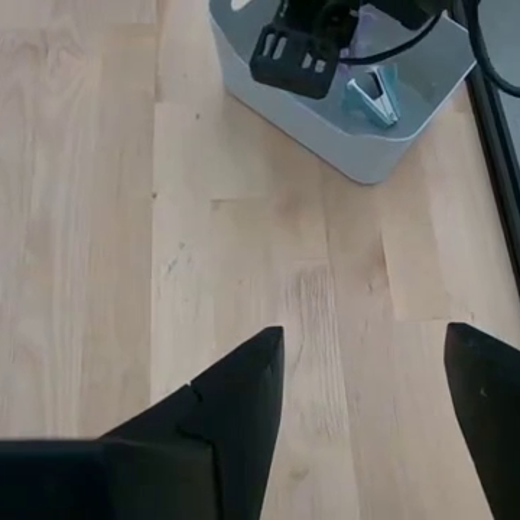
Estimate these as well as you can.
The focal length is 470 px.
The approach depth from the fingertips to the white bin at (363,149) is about 276 mm.
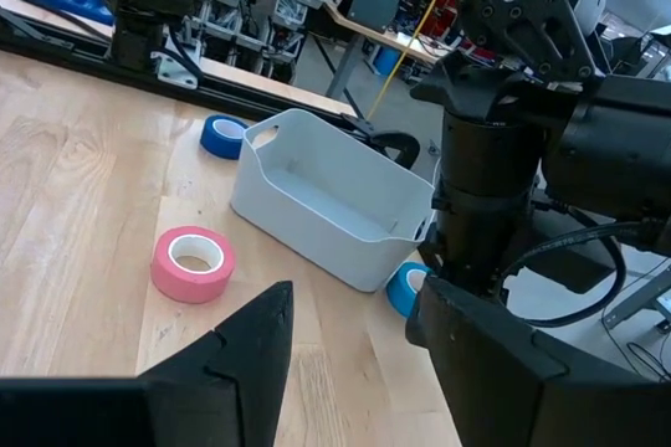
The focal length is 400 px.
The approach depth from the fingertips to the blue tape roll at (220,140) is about 375 mm.
